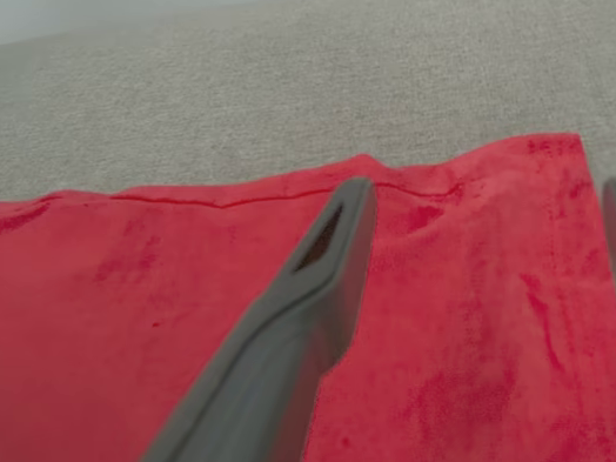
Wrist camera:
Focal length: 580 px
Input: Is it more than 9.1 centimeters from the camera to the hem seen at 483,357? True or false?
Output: true
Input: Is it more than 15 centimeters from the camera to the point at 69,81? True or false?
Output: true
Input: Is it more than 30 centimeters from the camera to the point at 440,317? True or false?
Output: false
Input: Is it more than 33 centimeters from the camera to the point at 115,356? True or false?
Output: false
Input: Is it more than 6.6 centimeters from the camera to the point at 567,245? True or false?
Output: true
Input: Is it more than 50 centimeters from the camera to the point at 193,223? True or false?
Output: false
